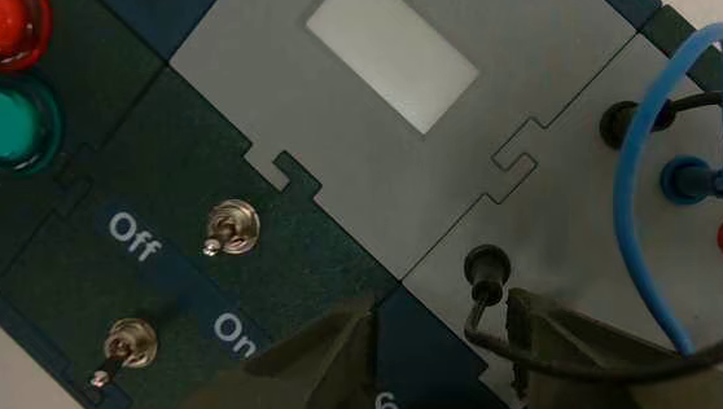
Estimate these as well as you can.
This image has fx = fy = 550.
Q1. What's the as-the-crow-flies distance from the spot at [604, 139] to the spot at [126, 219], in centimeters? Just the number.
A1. 14.9

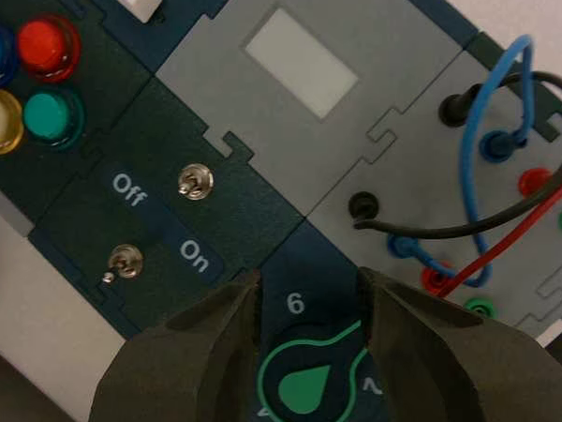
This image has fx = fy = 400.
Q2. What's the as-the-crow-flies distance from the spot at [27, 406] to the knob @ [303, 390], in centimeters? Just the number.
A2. 43.9

